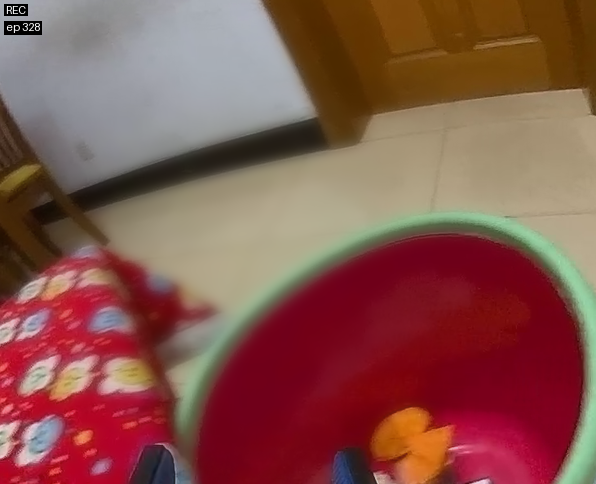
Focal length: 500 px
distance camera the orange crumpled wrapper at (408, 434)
41 centimeters

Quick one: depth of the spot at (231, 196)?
177 centimeters

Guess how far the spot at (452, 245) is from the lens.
31 centimeters

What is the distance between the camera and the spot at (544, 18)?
135 centimeters

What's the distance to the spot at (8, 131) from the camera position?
162 centimeters

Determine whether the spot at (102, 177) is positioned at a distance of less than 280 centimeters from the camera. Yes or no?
yes

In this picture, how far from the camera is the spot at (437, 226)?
31 centimeters

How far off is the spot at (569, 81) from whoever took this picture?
145 centimeters

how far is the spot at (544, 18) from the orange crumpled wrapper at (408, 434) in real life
147 centimeters

